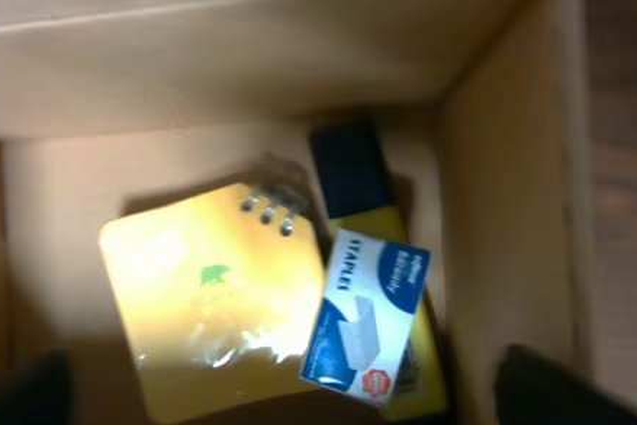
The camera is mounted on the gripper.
Would a ruler show the box at (377,269) as wider than 6 centimeters?
Answer: No
Of the yellow spiral-bound notepad and the box at (377,269), which one is farther from the camera? Reply in plain English.
Answer: Measured from the camera, the farther of the box at (377,269) and the yellow spiral-bound notepad is the yellow spiral-bound notepad.
What length does the box at (377,269) have? Reply in plain English.
Answer: The object referred to as the box at (377,269) is roughly 5.0 centimeters long.
